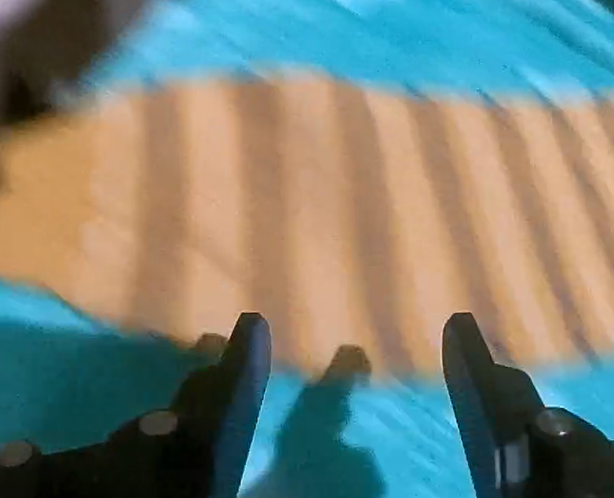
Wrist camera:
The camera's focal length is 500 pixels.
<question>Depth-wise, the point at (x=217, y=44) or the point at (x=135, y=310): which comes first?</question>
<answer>the point at (x=135, y=310)</answer>
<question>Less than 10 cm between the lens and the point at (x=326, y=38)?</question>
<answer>no</answer>
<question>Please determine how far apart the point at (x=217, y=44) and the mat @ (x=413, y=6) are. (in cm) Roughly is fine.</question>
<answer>approximately 11 cm</answer>
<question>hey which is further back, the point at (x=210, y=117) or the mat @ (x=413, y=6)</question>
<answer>the mat @ (x=413, y=6)</answer>
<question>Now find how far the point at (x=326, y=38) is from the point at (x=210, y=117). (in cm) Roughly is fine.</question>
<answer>approximately 7 cm</answer>
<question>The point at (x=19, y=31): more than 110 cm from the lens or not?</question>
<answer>no</answer>
